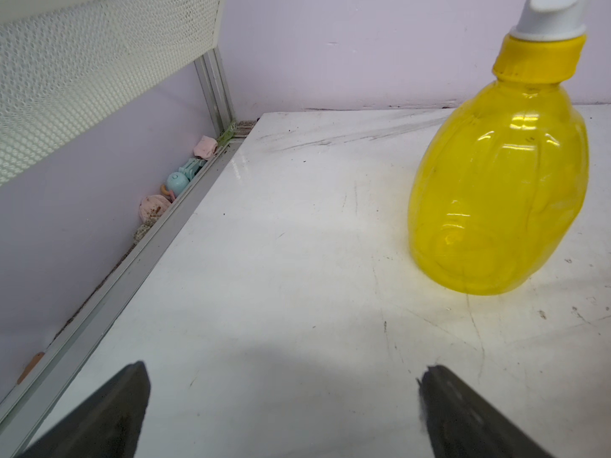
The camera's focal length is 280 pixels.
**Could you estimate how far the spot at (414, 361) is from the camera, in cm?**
17.8 cm.

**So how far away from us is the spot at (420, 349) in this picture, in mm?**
183 mm.

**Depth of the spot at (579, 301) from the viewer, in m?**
0.192 m.

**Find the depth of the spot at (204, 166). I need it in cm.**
38.8 cm.

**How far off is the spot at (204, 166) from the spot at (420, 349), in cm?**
33.2 cm.

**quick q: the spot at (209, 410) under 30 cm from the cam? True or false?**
True.

